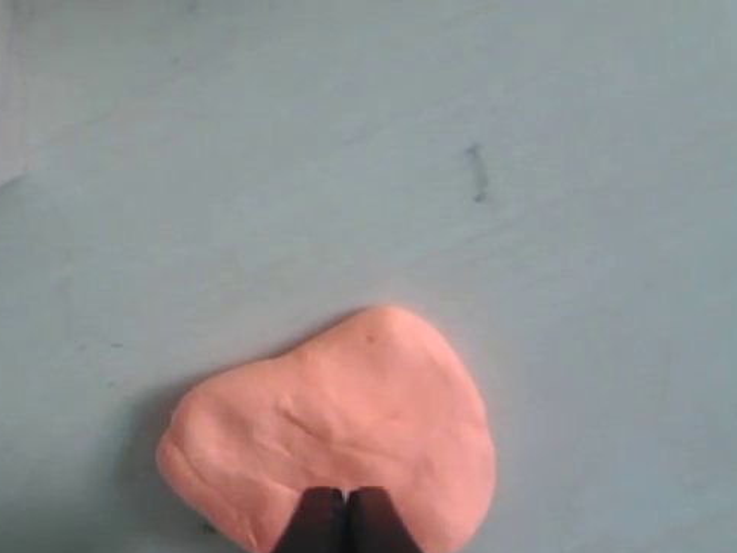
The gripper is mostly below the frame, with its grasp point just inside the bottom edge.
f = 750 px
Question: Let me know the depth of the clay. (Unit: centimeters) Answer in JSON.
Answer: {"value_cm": 14.0}

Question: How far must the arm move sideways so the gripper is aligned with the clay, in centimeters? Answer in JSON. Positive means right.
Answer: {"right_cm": 0.5}

